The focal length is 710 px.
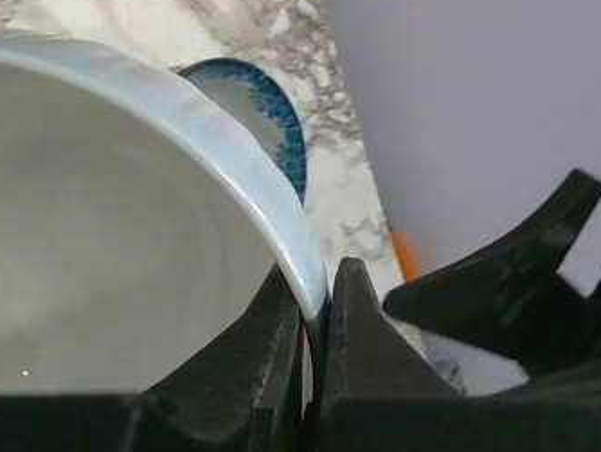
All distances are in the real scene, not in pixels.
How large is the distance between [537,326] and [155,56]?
12.12 inches

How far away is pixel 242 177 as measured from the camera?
4.23 inches

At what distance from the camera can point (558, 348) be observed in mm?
325

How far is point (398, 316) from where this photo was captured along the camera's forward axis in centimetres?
33.0

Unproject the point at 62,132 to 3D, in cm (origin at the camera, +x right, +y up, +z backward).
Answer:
(-4.5, 1.8, -13.7)

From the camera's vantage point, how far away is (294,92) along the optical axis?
0.632m

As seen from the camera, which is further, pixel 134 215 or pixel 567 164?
pixel 567 164

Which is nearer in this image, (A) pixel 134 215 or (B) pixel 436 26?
(A) pixel 134 215

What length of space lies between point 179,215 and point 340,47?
63.0 cm

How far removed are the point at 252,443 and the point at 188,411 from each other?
0.045 feet

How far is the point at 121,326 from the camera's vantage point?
169 millimetres

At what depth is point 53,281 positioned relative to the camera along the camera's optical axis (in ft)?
0.538

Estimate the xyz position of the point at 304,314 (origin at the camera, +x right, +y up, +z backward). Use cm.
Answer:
(0.1, -1.4, -11.6)

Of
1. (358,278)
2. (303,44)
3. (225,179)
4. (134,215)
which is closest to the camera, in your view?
(225,179)

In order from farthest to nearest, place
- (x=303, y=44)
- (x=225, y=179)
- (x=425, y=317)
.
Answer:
(x=303, y=44) > (x=425, y=317) > (x=225, y=179)

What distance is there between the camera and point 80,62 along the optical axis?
0.345 feet

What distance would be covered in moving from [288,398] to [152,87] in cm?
5.1

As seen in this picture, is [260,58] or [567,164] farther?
[567,164]

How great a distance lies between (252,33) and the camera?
591mm

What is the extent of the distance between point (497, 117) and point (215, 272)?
0.591 metres

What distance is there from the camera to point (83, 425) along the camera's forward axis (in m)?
0.035

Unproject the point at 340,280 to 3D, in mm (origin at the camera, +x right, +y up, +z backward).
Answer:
(8, -10, -130)

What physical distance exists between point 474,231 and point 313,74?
241mm
